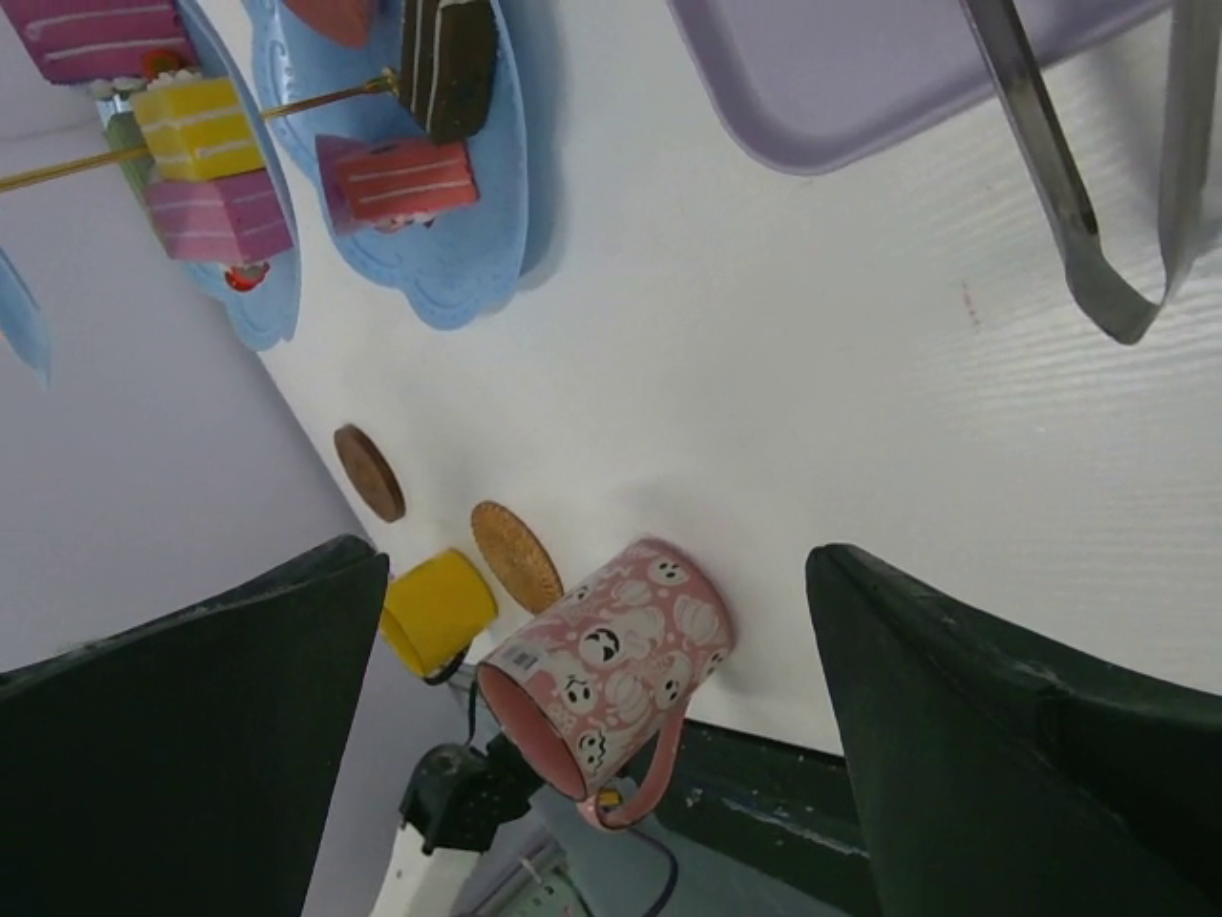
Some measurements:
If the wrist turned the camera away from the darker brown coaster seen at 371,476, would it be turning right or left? right
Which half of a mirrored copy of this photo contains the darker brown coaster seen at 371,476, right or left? right
